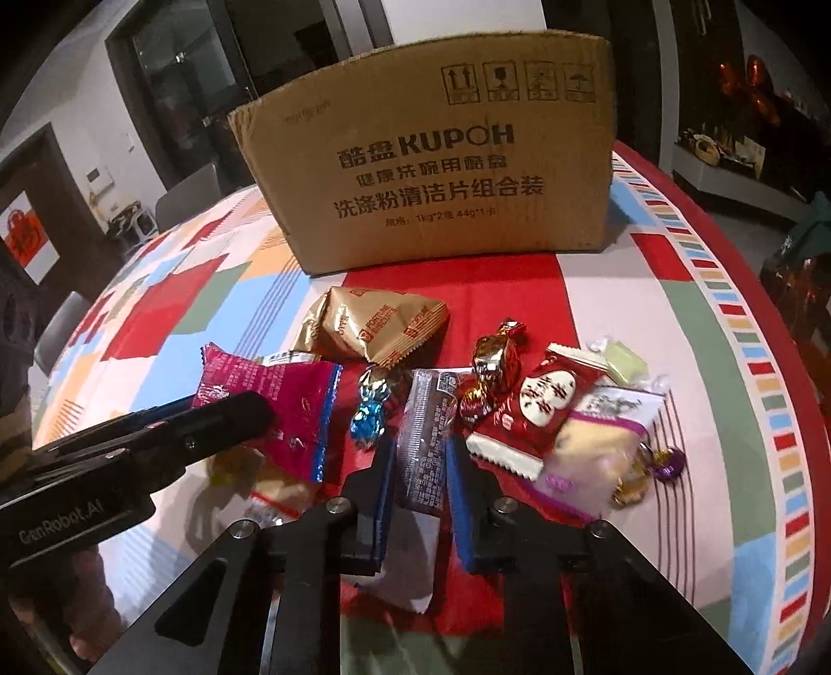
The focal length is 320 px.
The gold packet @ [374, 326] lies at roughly 5.9 in from the camera.
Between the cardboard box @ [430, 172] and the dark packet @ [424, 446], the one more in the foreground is the dark packet.
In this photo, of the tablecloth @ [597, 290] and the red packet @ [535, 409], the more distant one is the tablecloth.
